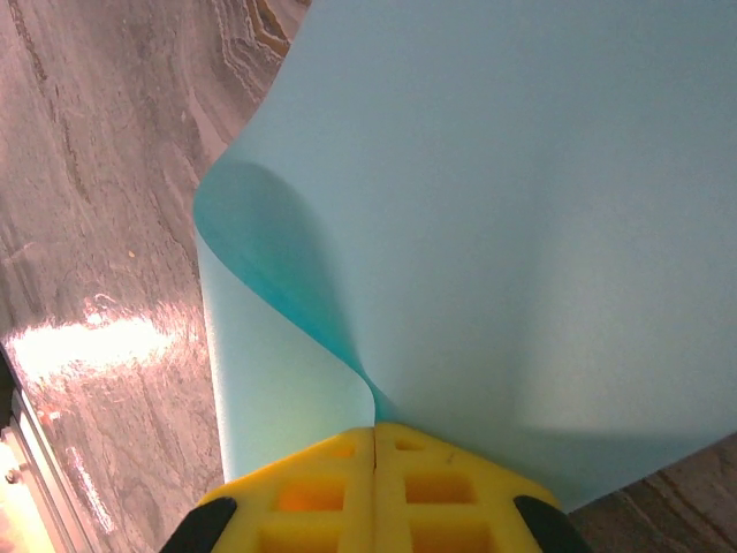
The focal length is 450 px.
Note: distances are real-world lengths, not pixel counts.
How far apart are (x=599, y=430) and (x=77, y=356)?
0.710 ft

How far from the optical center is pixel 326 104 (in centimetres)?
9.0

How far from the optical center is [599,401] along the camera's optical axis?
0.221 feet

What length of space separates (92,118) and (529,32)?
153mm

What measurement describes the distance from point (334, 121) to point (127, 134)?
0.091 m

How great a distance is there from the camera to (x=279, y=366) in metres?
0.104

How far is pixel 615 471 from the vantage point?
6.8 centimetres

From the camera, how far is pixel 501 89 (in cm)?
6.9

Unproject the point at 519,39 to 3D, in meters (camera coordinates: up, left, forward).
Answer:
(0.035, -0.022, 0.066)

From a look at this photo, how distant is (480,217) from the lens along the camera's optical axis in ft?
0.243

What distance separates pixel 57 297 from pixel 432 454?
20.6cm

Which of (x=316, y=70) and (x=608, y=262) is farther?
(x=316, y=70)

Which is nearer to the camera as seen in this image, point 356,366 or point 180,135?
point 356,366

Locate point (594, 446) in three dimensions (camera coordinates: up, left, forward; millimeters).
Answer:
(-26, -35, 69)

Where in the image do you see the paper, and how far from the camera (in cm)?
(518,207), 7.0 cm

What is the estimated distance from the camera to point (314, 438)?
100 millimetres

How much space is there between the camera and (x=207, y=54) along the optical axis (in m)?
0.112

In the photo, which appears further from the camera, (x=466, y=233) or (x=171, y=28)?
(x=171, y=28)
